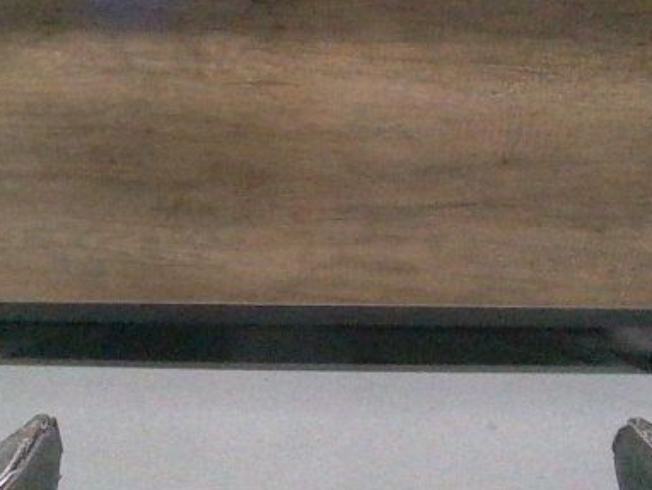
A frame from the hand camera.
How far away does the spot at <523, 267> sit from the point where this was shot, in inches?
about 33.2 in
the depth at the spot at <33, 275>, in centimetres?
about 82.8 cm
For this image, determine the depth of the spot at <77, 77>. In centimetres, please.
about 71.1 cm
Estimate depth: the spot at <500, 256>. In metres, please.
about 0.834 m
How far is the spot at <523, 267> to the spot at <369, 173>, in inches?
about 9.0 in
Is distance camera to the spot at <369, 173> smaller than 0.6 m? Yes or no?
no
